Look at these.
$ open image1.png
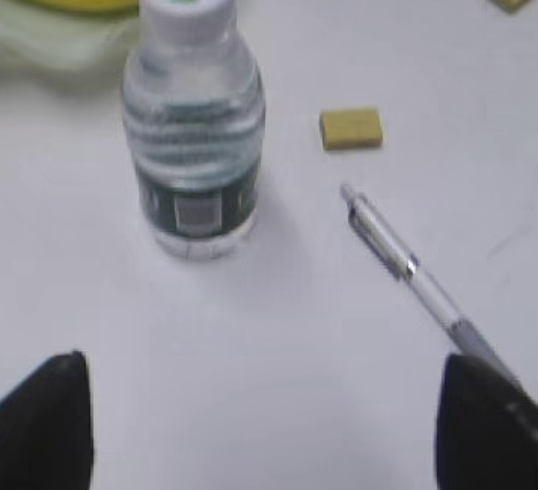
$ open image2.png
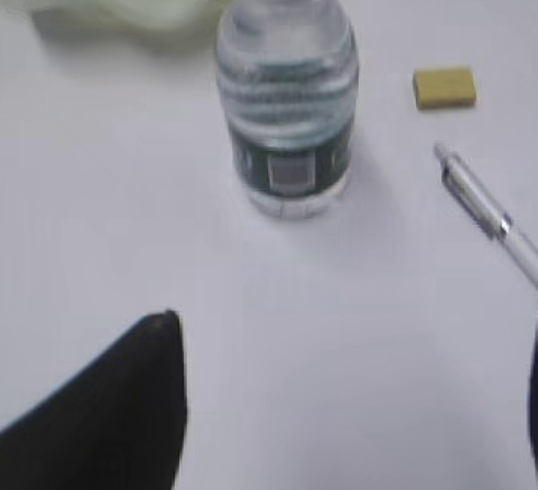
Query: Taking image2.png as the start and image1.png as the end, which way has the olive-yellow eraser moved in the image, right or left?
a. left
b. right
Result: a
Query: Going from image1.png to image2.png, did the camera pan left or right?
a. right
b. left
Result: b
